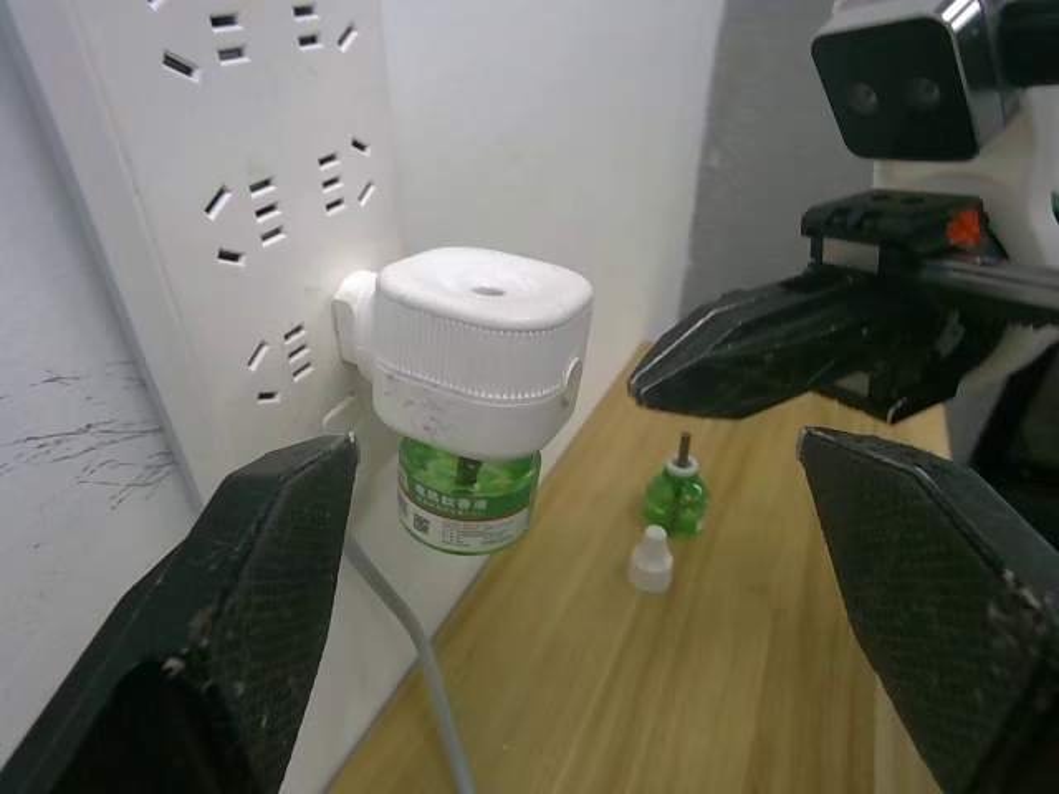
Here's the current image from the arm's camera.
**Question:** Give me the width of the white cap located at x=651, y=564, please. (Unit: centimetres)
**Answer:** Probably around 2.7 cm.

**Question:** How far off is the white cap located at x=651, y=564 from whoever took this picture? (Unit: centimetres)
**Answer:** Depth: 40.3 cm.

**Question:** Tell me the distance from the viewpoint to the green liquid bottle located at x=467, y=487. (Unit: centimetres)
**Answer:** Maybe 18.6 cm.

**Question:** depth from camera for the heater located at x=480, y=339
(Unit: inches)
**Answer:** It's about 6.2 in away.

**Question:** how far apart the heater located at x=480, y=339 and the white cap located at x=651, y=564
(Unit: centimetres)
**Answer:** ~28.7 cm

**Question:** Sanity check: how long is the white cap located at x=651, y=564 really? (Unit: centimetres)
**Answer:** About 4.3 cm.

